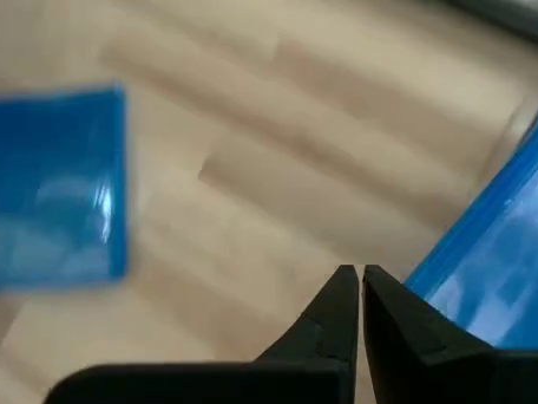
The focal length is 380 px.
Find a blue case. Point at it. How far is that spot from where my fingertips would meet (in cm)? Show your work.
Where the fingertips would meet: pixel (359, 277), depth ≈ 10.9 cm
Blue case: pixel (33, 155), depth ≈ 26.5 cm
Forward = object depth - fingertip depth = 26.5 - 10.9 = 15.6 cm
Right of the fingertips ≈ -21.3 cm
Down from the fingertips ≈ -5.9 cm
Total distance = √(forward² + right² + down²) = √(15.6² + (-21.3)² + (-5.9)²) = 27.1 cm
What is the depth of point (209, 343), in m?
0.247
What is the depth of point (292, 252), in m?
0.251
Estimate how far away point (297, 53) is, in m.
0.267
